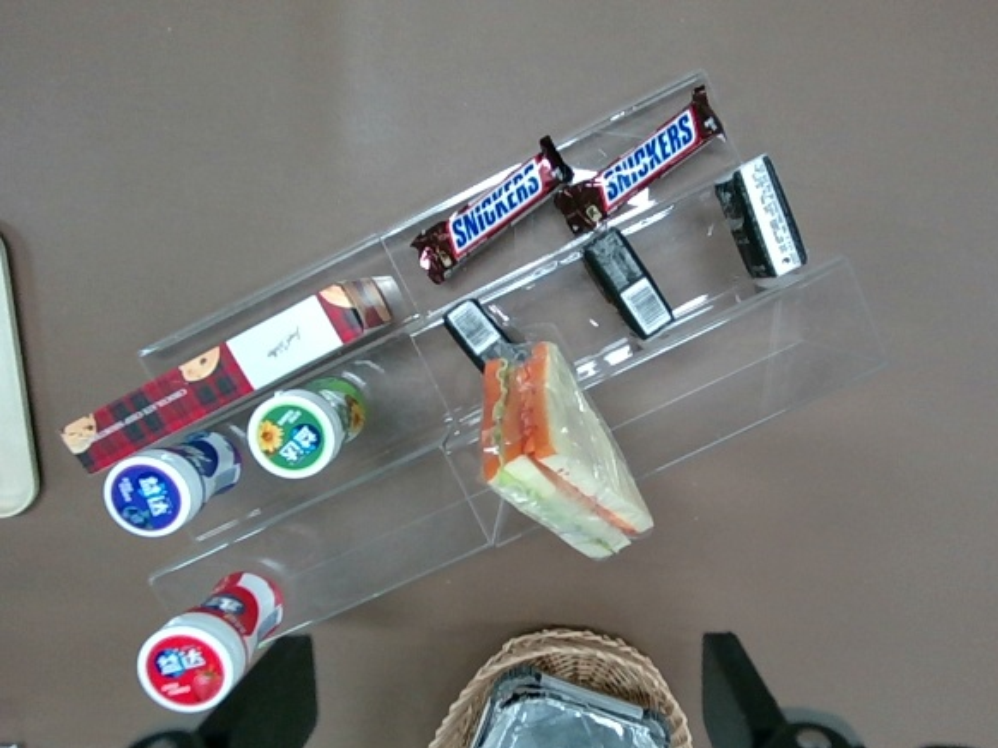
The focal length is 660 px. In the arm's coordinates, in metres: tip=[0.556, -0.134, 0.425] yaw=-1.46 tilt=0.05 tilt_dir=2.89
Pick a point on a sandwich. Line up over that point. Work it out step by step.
Sandwich: pixel (558, 450)
Going straight down, the gripper lands at: (543, 461)
Gap right in the image ≈ 0.007 m
Gap up in the image ≈ 0.005 m
Image right, in the arm's axes = (cos(yaw), sin(yaw)) = (cos(-1.46), sin(-1.46)) = (0.111, -0.994)
Image up, in the arm's axes = (-sin(yaw), cos(yaw)) = (0.994, 0.111)
Move = gap right × image right + gap up × image up = 0.007 × (0.111, -0.994) + 0.005 × (0.994, 0.111) = (0.006, -0.006) m
Target = tip + move = (0.556, -0.134) + (0.006, -0.006) = (0.562, -0.140) m
Distance to move = √(0.006² + (-0.006)²) = 0.008 m
Lined up before moving (within 0.02 m)? 0.008 < 0.02, so yes
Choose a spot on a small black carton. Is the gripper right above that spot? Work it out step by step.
Small black carton: pixel (472, 326)
Going straight down, the gripper lands at: (543, 461)
Gap right in the image ≈ -0.051 m
Gap up in the image ≈ 0.061 m
Image right, in the arm's axes = (cos(yaw), sin(yaw)) = (cos(-1.46), sin(-1.46)) = (0.111, -0.994)
Image up, in the arm's axes = (-sin(yaw), cos(yaw)) = (0.994, 0.111)
Move = gap right × image right + gap up × image up = -0.051 × (0.111, -0.994) + 0.061 × (0.994, 0.111) = (0.055, 0.057) m
Target = tip + move = (0.556, -0.134) + (0.055, 0.057) = (0.611, -0.077) m
Distance to move = √(0.055² + 0.057²) = 0.079 m
Lined up (within 0.02 m)? 0.079 ≥ 0.02, so no
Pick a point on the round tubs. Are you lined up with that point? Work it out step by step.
Round tubs: pixel (300, 429)
Going straight down, the gripper lands at: (543, 461)
Gap right in the image ≈ -0.156 m
Gap up in the image ≈ 0.000 m
Image right, in the arm's axes = (cos(yaw), sin(yaw)) = (cos(-1.46), sin(-1.46)) = (0.111, -0.994)
Image up, in the arm's axes = (-sin(yaw), cos(yaw)) = (0.994, 0.111)
Move = gap right × image right + gap up × image up = -0.156 × (0.111, -0.994) + 0.000 × (0.994, 0.111) = (-0.017, 0.155) m
Target = tip + move = (0.556, -0.134) + (-0.017, 0.155) = (0.539, 0.021) m
Distance to move = √((-0.017)² + 0.155²) = 0.156 m
Lined up (within 0.02 m)? 0.156 ≥ 0.02, so no
